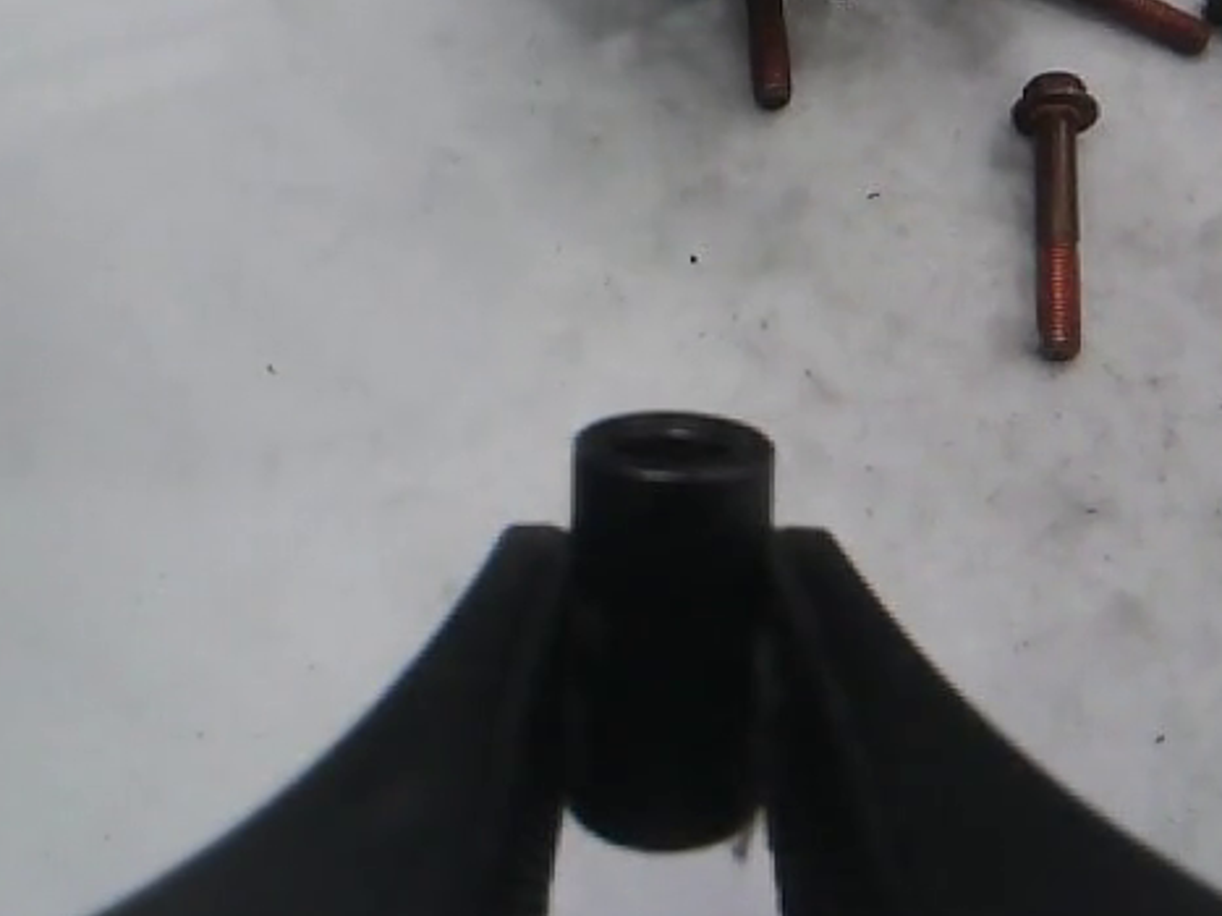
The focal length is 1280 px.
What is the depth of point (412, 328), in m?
0.28
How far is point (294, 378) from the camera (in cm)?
26.9
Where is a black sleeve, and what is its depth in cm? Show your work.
Pixel: (671, 613)
Opposite edges: (666, 852), (673, 412)
Apparent size = √((673 - 666)² + (852 - 412)²) = 440 px
Real size ≈ 3.6 cm
Distance = focal length × real size / apparent size = 1280 × 3.6 / 440 = 10.5 cm
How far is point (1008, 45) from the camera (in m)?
0.34
